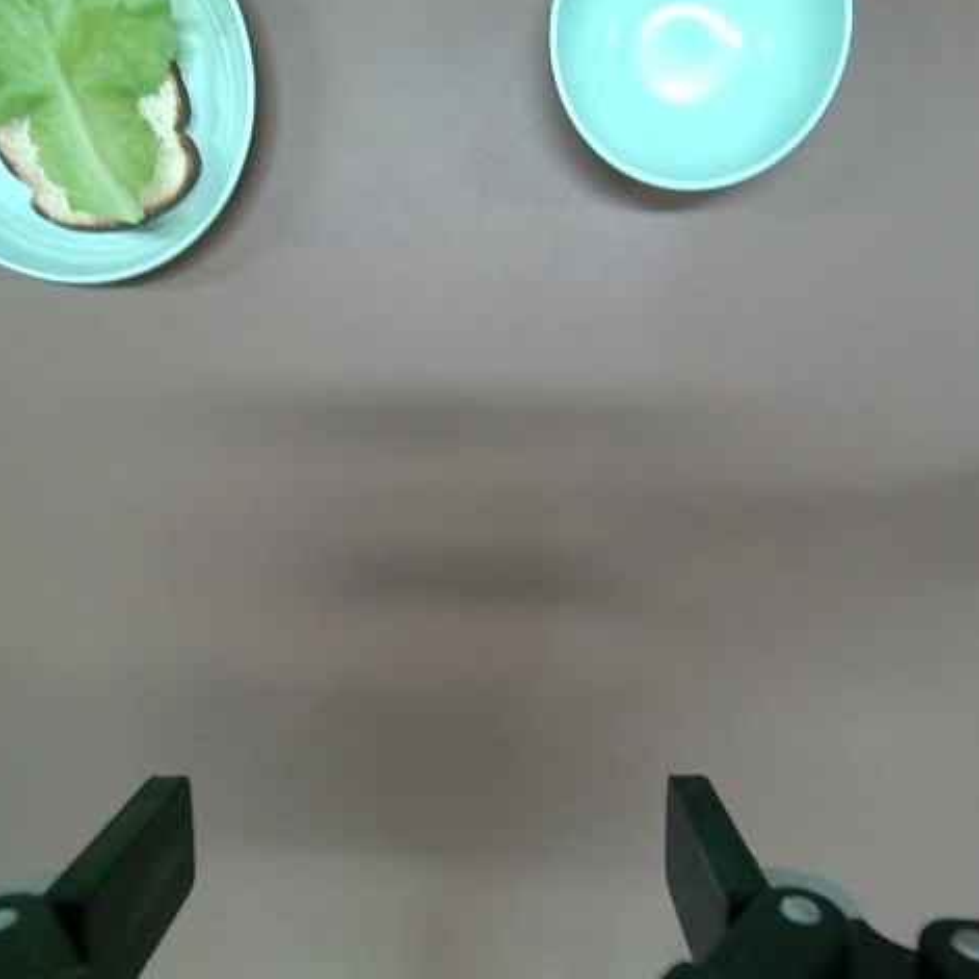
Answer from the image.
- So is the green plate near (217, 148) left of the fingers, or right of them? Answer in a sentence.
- The green plate near (217, 148) is positioned to the gripper's left.
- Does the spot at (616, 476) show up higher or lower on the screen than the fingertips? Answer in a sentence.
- The spot at (616, 476) is higher in the frame.
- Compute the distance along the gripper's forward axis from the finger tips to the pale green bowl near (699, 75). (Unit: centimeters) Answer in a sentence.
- The forward offset of the pale green bowl near (699, 75) from the gripper's fingertips along the tool axis is 26.5cm.
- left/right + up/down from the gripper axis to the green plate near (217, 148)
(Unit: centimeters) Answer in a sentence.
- It's 13.0cm to the left and 21.9cm up in the gripper's frame.
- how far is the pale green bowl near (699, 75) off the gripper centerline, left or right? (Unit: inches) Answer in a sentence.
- The left-right offset of the pale green bowl near (699, 75) with respect to the end effector is 4.7in to the right.
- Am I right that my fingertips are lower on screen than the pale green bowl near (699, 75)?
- Yes.
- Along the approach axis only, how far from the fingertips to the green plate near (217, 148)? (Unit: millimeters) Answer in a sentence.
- The forward distance from the fingertips along the gripper's pointing direction to the green plate near (217, 148) is 279mm.
